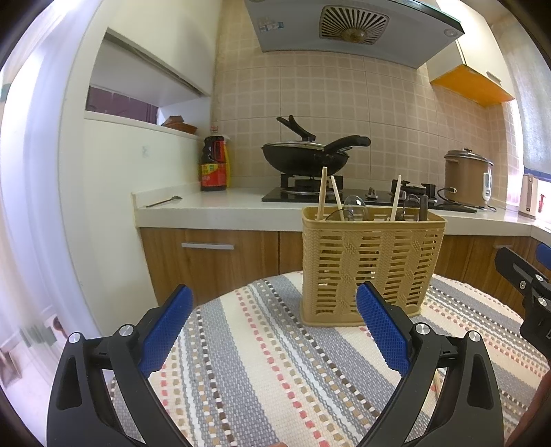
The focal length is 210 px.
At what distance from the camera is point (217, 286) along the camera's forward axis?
1.759ft

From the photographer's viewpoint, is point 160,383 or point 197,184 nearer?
point 160,383

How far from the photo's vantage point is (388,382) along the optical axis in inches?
5.97

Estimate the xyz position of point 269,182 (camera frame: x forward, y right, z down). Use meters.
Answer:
(1.026, -0.026, -0.222)

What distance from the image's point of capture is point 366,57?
780 mm

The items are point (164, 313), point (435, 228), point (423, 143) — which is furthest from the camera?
point (423, 143)

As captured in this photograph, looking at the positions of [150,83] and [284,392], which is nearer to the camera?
[284,392]

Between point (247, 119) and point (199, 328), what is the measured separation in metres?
0.975

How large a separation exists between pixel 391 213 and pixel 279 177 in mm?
792

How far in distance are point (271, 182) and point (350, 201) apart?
78.5 cm

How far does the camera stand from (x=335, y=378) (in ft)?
0.565

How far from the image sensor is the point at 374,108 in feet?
2.838

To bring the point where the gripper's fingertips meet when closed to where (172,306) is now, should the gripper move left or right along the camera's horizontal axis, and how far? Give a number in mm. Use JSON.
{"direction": "left", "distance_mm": 47}

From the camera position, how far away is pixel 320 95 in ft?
2.891

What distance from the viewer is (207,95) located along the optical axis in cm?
88.6

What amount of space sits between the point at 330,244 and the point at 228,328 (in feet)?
0.560

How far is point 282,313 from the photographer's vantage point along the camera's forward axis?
28.4 centimetres

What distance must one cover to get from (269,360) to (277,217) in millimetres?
304

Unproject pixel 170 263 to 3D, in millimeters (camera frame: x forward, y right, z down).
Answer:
(532, -289, 99)

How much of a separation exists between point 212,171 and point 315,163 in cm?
44.9

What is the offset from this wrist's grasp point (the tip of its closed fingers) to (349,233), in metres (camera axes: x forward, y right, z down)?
(0.079, 0.077, -0.029)

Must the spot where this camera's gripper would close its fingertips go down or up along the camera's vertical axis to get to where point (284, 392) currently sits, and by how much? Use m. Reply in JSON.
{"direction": "down", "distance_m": 0.126}

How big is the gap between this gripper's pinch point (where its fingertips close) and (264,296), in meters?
0.207

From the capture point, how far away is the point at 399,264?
217 millimetres

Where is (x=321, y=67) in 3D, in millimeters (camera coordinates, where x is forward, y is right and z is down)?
(834, 234, -818)

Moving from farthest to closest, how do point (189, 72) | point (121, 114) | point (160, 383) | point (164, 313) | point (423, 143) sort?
point (121, 114)
point (423, 143)
point (189, 72)
point (160, 383)
point (164, 313)

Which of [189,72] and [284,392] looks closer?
[284,392]
